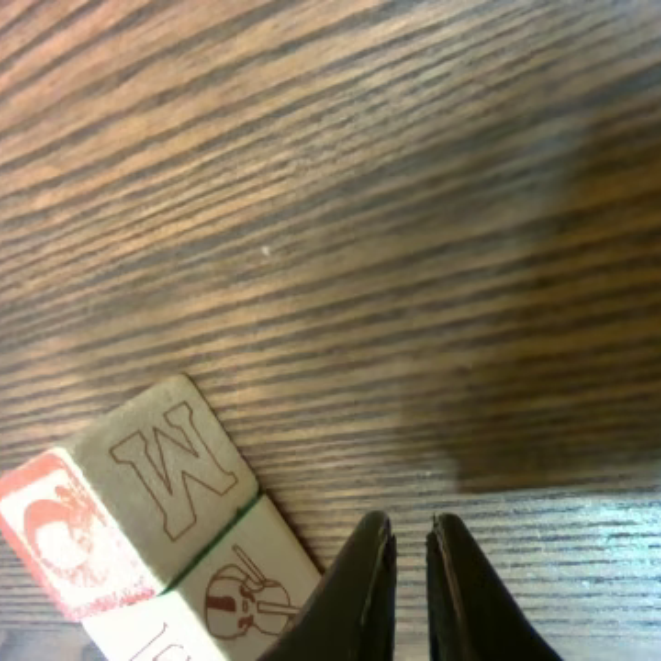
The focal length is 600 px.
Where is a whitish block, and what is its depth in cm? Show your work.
Pixel: (116, 505)
Endpoints: (81, 434), (174, 577)
Size in pixels = sqrt((174 - 81)**2 + (577 - 434)**2) = 171 px
Real size ~ 2.8 cm
Distance = focal length * real size / size in pixels = 600 * 2.8 / 171 = 9.8 cm
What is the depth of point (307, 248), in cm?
10.0
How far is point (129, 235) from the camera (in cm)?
11.3
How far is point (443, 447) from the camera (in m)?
0.105
